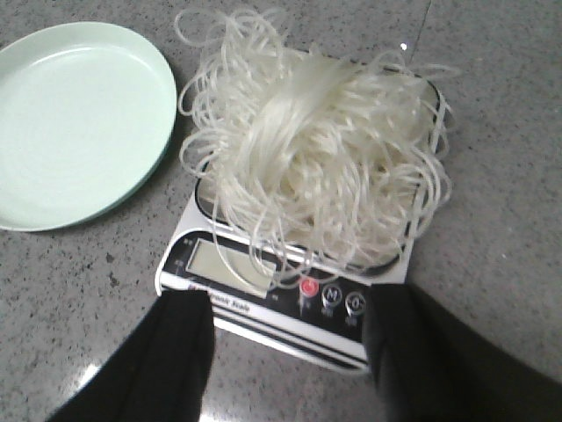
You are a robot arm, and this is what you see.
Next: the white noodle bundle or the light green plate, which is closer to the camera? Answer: Out of the white noodle bundle and the light green plate, closest to the camera is the white noodle bundle.
